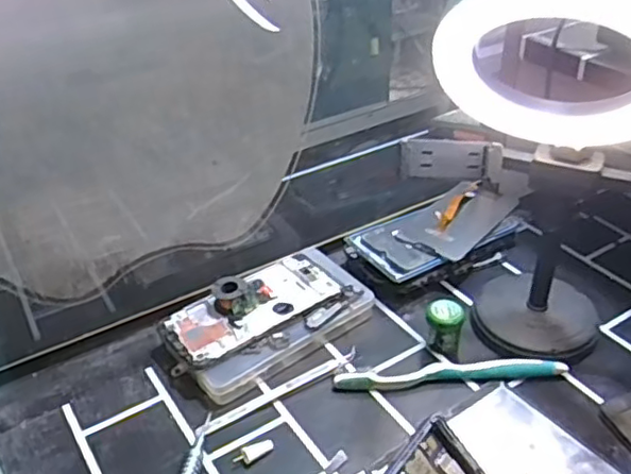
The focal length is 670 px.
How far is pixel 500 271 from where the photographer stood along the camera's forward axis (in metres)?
0.672

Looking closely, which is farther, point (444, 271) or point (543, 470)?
point (444, 271)

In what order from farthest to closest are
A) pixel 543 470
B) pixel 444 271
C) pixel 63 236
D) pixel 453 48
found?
pixel 444 271, pixel 63 236, pixel 543 470, pixel 453 48

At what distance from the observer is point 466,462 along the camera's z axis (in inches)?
13.99

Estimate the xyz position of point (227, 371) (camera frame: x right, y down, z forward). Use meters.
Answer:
(-0.071, 0.109, 0.541)

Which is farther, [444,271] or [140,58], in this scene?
[444,271]

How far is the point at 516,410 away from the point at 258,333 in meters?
0.214

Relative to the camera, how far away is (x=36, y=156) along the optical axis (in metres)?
0.496

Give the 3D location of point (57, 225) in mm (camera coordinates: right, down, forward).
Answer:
(-202, -9, 527)

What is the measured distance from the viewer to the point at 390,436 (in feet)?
1.657

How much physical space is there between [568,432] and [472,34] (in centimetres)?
29.8

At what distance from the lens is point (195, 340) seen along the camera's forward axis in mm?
555

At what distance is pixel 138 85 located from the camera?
1.675 feet

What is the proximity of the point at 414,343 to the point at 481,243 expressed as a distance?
5.38 inches

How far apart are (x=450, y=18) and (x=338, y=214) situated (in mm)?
325

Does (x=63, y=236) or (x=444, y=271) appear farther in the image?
(x=444, y=271)

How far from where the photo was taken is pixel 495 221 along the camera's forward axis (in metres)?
0.701

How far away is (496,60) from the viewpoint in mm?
667

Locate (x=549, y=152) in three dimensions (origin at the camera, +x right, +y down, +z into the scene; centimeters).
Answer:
(17.6, -6.3, 50.3)

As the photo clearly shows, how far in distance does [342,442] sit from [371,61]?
158.0 centimetres

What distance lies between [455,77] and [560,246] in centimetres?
30.9

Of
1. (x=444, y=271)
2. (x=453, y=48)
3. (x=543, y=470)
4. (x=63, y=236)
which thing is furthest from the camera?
(x=444, y=271)

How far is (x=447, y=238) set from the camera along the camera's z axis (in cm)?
65.6
